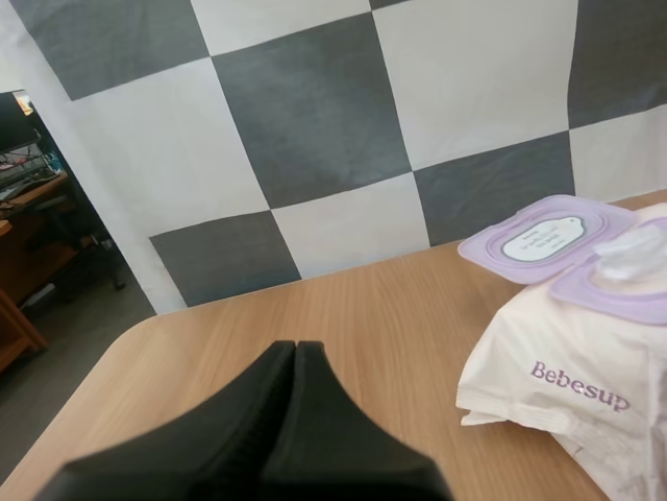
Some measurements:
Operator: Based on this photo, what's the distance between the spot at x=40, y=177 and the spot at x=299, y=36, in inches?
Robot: 135.1 in
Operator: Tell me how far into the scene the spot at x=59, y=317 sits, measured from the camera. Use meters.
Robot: 2.479 m
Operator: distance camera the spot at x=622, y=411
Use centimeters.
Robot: 18.3 cm
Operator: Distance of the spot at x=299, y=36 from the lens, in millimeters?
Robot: 358 mm
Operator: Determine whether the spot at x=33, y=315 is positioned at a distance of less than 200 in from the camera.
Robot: yes
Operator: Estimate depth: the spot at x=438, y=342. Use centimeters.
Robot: 31.9 cm
